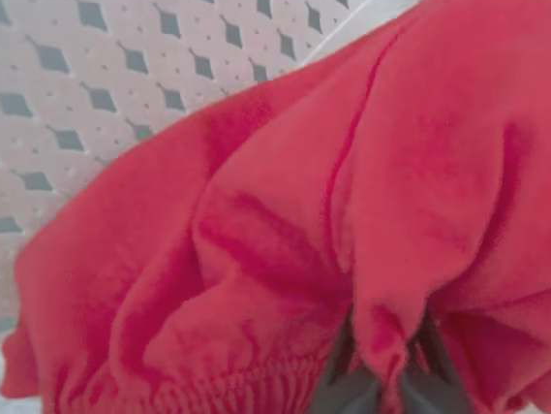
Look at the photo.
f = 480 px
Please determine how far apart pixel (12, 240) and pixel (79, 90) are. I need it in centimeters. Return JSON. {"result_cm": 4.6}
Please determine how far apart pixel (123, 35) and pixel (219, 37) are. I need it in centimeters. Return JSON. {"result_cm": 3.0}
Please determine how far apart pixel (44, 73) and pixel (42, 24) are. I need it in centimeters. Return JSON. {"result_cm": 1.1}
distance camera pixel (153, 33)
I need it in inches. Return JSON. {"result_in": 5.4}
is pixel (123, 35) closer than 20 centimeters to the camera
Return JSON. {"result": true}
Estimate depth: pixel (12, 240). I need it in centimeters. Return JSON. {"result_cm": 14.6}
